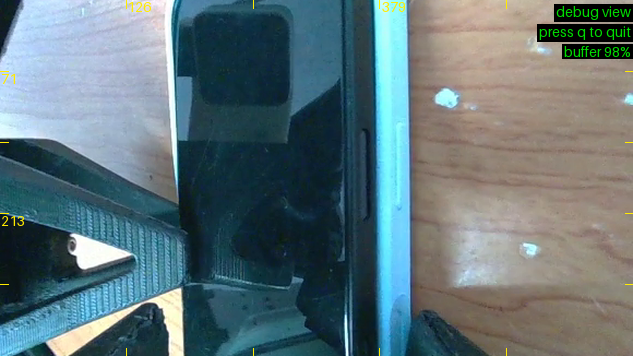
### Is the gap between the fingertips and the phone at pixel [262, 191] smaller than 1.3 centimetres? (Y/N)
N

